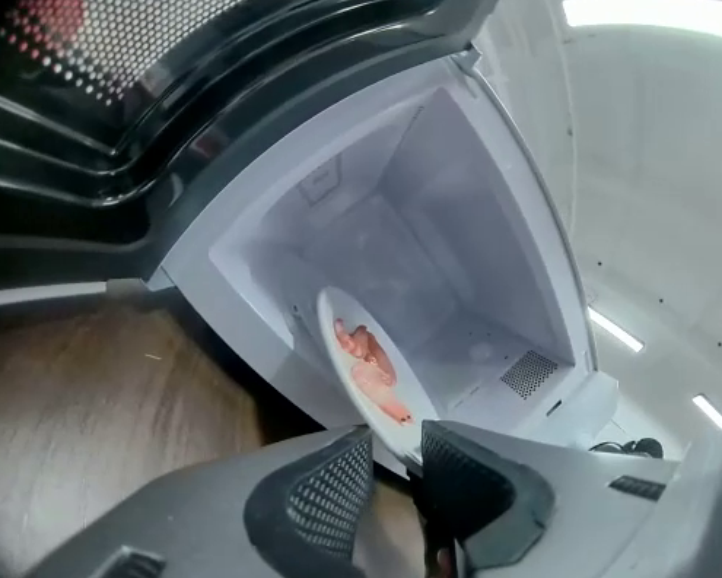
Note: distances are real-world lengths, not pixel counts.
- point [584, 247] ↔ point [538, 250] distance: 369cm
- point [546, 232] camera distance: 12cm
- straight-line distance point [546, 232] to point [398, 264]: 26cm
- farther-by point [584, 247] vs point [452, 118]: 206cm
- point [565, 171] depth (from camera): 175cm
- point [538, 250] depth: 13cm
